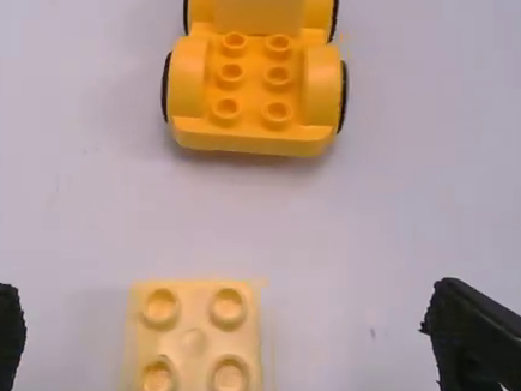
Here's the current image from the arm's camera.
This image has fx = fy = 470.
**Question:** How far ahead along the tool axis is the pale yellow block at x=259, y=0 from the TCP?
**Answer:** Around 4 inches.

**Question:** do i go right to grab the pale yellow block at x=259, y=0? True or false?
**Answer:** True.

